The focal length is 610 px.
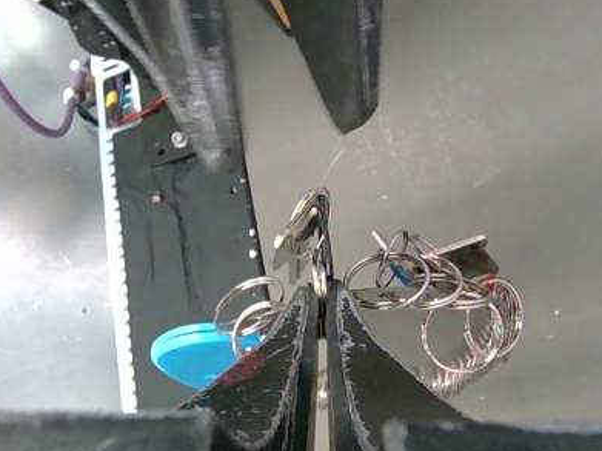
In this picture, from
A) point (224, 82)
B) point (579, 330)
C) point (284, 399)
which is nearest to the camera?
point (284, 399)

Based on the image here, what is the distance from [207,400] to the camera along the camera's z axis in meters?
0.08

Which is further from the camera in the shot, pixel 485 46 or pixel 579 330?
pixel 485 46

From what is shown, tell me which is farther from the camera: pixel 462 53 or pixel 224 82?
pixel 462 53

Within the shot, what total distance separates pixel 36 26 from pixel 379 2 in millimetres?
587

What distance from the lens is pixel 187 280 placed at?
0.48m

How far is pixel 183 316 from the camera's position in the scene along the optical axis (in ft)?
1.54

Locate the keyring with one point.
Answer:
(451,310)

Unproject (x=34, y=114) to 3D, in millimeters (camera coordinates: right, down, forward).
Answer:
(-250, -105, 581)

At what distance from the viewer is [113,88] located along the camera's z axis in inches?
21.90

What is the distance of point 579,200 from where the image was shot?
0.39 metres

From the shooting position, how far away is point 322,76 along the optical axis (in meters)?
0.14

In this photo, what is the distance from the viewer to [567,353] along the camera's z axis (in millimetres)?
373

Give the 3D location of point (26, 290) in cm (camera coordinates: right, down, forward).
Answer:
(-23.3, 5.5, 52.8)

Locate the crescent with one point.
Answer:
(190, 353)

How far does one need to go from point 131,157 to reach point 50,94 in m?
0.13

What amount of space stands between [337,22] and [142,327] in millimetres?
397

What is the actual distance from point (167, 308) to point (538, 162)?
297 millimetres

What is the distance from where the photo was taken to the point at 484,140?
428 mm
